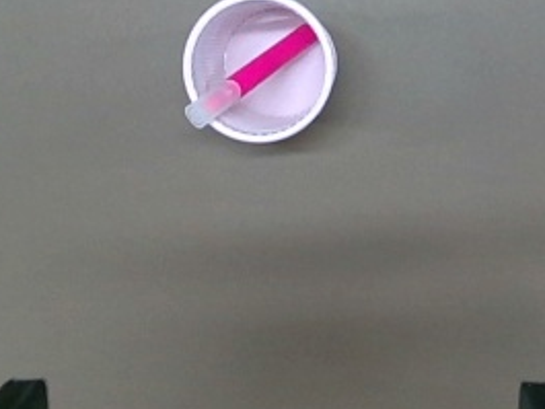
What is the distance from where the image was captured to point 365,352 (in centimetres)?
59.4

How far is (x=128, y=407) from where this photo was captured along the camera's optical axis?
2.052 feet

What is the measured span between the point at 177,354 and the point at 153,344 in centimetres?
2.0

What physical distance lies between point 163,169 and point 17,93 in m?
0.120

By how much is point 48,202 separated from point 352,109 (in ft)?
0.765

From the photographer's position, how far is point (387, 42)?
54.8 cm

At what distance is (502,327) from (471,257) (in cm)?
5.6

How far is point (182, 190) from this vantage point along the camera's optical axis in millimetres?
588

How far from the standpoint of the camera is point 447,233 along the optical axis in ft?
1.867

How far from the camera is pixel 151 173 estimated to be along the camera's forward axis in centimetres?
58.9

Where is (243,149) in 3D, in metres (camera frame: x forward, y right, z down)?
(0.577, -0.020, -0.041)

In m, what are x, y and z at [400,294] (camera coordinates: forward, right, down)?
(0.582, 0.093, 0.064)

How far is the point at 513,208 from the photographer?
55.9 cm

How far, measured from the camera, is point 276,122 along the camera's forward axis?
53.9cm

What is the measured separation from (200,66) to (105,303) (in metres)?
0.211

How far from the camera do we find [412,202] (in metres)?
0.568

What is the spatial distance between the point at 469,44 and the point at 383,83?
6.6 centimetres

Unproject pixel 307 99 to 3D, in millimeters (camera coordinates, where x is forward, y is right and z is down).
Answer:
(556, 25, -74)
